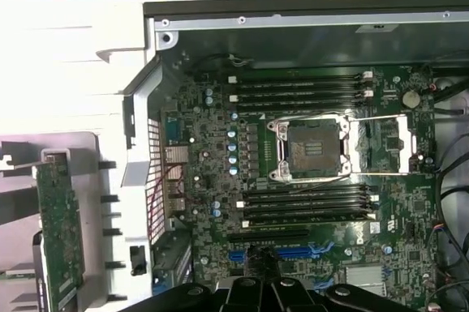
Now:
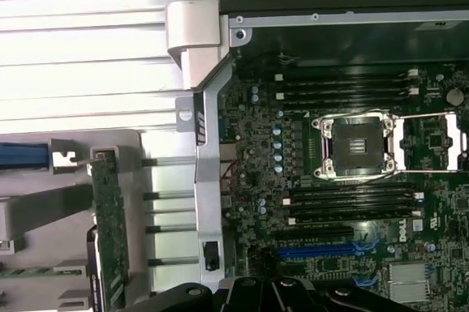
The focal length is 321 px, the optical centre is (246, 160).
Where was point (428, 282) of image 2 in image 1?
[385, 284]
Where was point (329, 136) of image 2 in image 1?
[285, 138]
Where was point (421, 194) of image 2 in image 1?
[376, 197]
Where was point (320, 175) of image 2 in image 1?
[276, 177]
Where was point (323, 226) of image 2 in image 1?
[280, 229]
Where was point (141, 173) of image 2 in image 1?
[98, 176]
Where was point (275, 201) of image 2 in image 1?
[230, 203]
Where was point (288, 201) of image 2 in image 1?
[242, 203]
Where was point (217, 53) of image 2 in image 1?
[143, 56]
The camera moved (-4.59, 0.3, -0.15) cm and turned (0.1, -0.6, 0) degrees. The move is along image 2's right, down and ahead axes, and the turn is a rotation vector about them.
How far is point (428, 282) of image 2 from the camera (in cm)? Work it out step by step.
Match in image 1: (385, 284)
Lens distortion: small
Without the rotation = (385, 284) rotated by (-0.1, 0.6, 0) degrees = (389, 285)
Disparity in x = 389 - 428 = -39 px
Pixels from centre = 389 - 246 = 143 px
Depth = (focal length * move right - pixels from centre * move ahead) / disparity = (321 * (-4.59) - 143 * (-0.15)) / (-39) = (-1473.39 - (-21.45)) / (-39) = -1451.94 / (-39) = 37.2 cm
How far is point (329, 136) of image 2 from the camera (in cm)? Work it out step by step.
Match in image 1: (285, 138)
Lens distortion: small
Without the rotation = (285, 138) rotated by (-0.1, 0.6, 0) degrees = (288, 139)
Disparity in x = 288 - 329 = -41 px
Pixels from centre = 288 - 246 = 42 px
Depth = (focal length * move right - pixels from centre * move ahead) / disparity = (321 * (-4.59) - 42 * (-0.15)) / (-41) = (-1473.39 - (-6.3)) / (-41) = -1467.09 / (-41) = 35.8 cm
